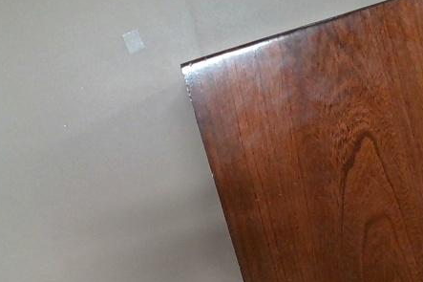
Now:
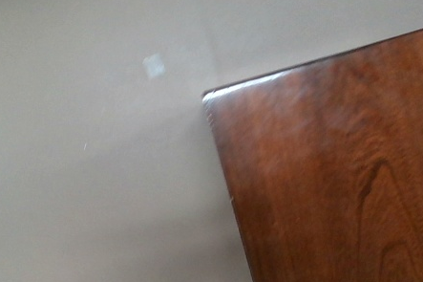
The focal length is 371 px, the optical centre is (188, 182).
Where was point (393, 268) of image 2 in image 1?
[377, 241]
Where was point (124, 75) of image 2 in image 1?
[103, 50]
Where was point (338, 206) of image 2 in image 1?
[321, 179]
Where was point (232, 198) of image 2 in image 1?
[213, 174]
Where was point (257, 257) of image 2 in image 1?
[239, 234]
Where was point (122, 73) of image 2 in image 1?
[101, 48]
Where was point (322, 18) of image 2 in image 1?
out of view
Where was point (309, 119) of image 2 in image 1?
[291, 91]
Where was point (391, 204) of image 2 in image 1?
[374, 176]
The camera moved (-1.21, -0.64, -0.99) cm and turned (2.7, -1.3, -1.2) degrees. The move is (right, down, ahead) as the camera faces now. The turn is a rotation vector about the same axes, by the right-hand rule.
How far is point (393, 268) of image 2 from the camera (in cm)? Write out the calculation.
Match in image 1: (377, 241)
Lens distortion: small
With the camera's turn undone = (377, 241) rotated by (-2.7, 1.3, 1.2) degrees = (388, 264)
Shift in x = 388 - 393 = -5 px, too small to triangulate
Depth ≈ 39.1 cm
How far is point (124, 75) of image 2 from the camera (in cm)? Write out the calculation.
Match in image 1: (103, 50)
Lens distortion: small
With the camera's turn undone = (103, 50) rotated by (-2.7, 1.3, 1.2) degrees = (116, 68)
Shift in x = 116 - 124 = -8 px, too small to triangulate
Depth ≈ 57.5 cm
